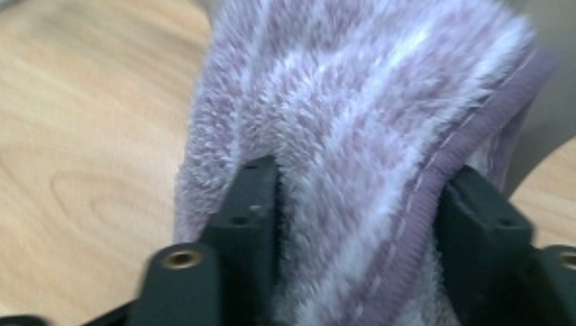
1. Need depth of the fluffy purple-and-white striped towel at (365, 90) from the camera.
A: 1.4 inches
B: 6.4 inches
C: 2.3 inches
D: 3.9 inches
D: 3.9 inches
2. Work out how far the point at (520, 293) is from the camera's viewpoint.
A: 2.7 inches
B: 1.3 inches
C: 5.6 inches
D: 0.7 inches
A: 2.7 inches
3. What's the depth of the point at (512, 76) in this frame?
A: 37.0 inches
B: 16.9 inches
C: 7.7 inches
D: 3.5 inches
D: 3.5 inches
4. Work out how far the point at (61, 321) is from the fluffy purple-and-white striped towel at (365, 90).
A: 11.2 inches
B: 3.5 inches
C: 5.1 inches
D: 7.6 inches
C: 5.1 inches
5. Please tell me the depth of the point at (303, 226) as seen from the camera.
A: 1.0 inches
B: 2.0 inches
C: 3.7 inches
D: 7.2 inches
C: 3.7 inches
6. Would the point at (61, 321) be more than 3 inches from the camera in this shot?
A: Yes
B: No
A: Yes
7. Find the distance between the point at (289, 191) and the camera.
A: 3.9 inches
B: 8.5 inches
A: 3.9 inches
